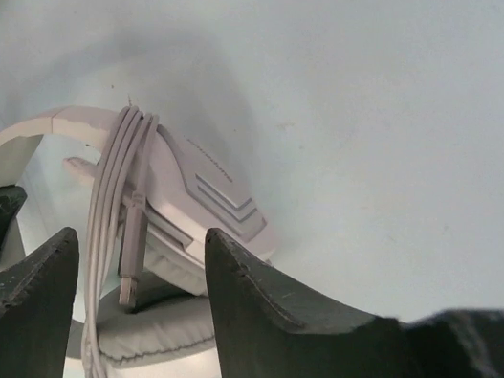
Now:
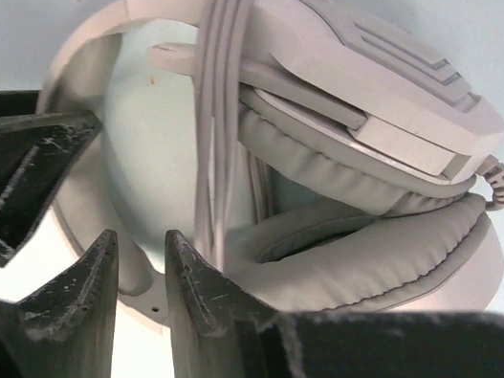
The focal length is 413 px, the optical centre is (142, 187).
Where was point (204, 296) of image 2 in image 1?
on the gripper
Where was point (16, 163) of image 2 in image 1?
moved
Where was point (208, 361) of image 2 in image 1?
on the gripper
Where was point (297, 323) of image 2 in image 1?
on the gripper
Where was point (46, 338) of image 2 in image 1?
on the gripper
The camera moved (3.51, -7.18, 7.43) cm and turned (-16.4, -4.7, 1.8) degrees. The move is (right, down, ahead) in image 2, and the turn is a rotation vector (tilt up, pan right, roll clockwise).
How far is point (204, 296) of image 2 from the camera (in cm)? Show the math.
In image 1: it moves with the camera, so can't triangulate
Estimated depth ≈ 8.6 cm
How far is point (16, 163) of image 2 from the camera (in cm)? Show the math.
In image 1: it moved, so can't triangulate
Estimated depth ≈ 18.2 cm
